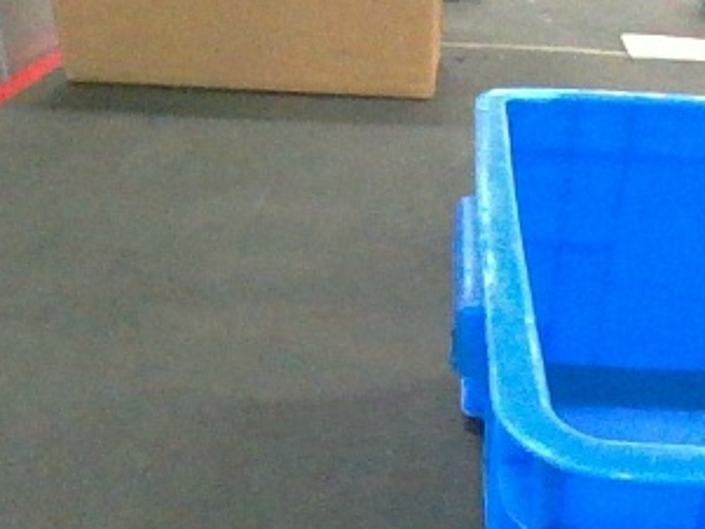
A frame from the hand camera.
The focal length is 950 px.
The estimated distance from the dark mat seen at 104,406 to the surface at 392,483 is 17.9cm.
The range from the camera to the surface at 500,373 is 24.4cm.
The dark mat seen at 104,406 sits 54.1cm from the camera.
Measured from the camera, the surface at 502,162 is 40.2cm away.
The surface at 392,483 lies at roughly 46.8cm from the camera.
